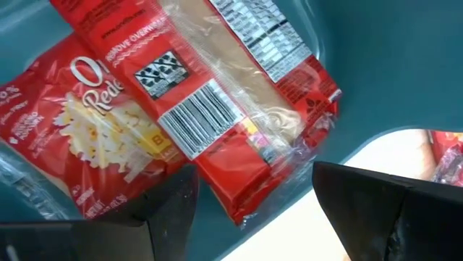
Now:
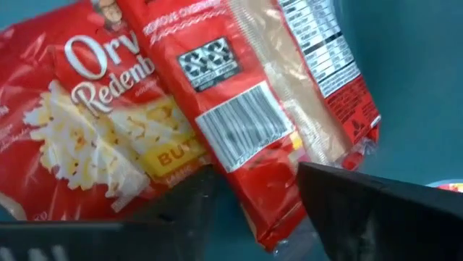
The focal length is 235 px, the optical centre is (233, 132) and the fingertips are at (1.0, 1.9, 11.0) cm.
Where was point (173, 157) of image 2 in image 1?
[163, 138]
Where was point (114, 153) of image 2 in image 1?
[121, 140]
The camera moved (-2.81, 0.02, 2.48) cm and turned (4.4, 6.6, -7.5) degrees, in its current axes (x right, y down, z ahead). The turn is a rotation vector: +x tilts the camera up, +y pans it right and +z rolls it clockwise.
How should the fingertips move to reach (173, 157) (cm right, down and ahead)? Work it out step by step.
In image 1: (163, 138)
Lens distortion: small
Without the rotation = (163, 138) rotated by (-4.4, -6.6, 7.5) degrees = (131, 145)
Parallax in x = 131 − 173 = -42 px
Pixels from centre = 131 − 233 = -102 px
Depth = (focal length × move right − pixels from centre × move ahead) ÷ parallax = (235 × (-2.81) − (-102) × 2.48) ÷ (-42) = (-660.35 − (-252.96)) ÷ (-42) = -407.39 ÷ (-42) = 9.7 cm
Right of the camera = (x − centre x) × depth ÷ focal length = (173 − 233) × 9.7 ÷ 235 = -2.5 cm
Down from the camera = (y − centre y) × depth ÷ focal length = (157 − 132) × 9.7 ÷ 235 = 1.0 cm
From the fingertips = (right, down, depth) − fingertips = (-2.5, 1.0, 9.7) − (1.0, 1.9, 11.0) = (-3.5, -0.9, -1.3) cm
Between the fingers? maybe
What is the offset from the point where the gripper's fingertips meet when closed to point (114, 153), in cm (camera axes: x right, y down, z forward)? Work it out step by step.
In image 1: (121, 140)
Lens distortion: small
Without the rotation = (121, 140) rotated by (-4.4, -6.6, 7.5) degrees = (84, 142)
Parallax in x = 84 − 114 = -30 px
Pixels from centre = 84 − 233 = -149 px
Depth = (focal length × move right − pixels from centre × move ahead) ÷ parallax = (235 × (-2.81) − (-149) × 2.48) ÷ (-30) = (-660.35 − (-369.52)) ÷ (-30) = -290.83 ÷ (-30) = 9.7 cm
Right of the camera = (x − centre x) × depth ÷ focal length = (114 − 233) × 9.7 ÷ 235 = -4.9 cm
Down from the camera = (y − centre y) × depth ÷ focal length = (153 − 132) × 9.7 ÷ 235 = 0.9 cm
From the fingertips = (right, down, depth) − fingertips = (-4.9, 0.9, 9.7) − (1.0, 1.9, 11.0) = (-5.9, -1.0, -1.3) cm
Between the fingers? no
